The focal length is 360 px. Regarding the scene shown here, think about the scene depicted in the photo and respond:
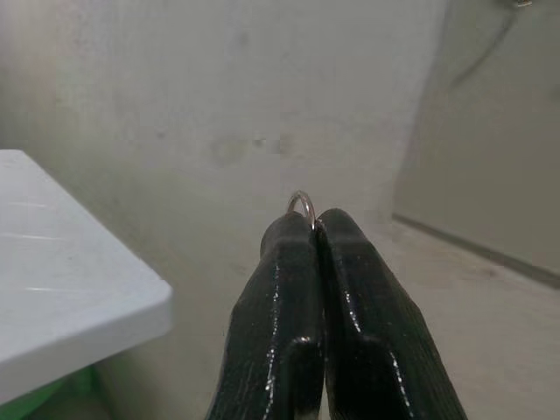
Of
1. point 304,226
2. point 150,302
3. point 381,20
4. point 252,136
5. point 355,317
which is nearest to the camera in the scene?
point 355,317

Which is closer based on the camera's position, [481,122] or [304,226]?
[304,226]

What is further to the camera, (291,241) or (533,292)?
(533,292)

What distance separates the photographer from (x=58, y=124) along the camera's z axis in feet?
3.05

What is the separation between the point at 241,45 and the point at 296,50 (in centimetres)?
8.9

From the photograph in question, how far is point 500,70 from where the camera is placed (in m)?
0.24

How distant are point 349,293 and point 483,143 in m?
0.24

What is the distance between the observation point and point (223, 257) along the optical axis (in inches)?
20.12

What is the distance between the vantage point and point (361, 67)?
316mm

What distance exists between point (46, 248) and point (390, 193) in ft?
1.34

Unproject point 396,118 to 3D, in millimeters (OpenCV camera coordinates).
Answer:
(98, -74, 300)

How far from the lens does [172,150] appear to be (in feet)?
1.85

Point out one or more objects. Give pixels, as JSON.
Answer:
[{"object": "thin metal key ring", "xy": [305, 203]}]

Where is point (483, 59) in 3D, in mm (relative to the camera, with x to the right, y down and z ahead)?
(141, -101, 246)

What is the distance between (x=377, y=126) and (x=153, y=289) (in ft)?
0.91

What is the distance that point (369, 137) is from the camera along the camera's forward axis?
321mm

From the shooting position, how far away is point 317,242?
0.09m

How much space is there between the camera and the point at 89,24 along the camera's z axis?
0.76 m
